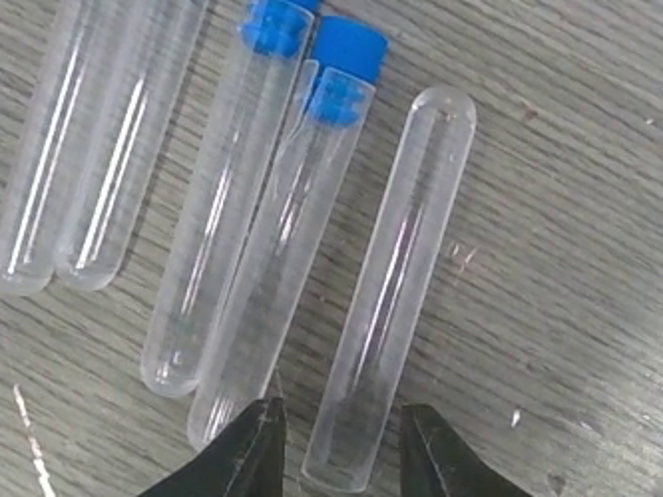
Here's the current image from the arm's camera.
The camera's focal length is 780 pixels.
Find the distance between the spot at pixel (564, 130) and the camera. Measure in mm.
147 millimetres
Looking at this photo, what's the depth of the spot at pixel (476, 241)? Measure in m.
0.149 metres
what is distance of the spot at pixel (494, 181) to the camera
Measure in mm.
148 millimetres
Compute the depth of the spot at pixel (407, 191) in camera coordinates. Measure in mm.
150 millimetres
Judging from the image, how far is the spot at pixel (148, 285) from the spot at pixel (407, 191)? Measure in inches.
2.1 inches
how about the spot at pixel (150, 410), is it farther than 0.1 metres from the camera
yep
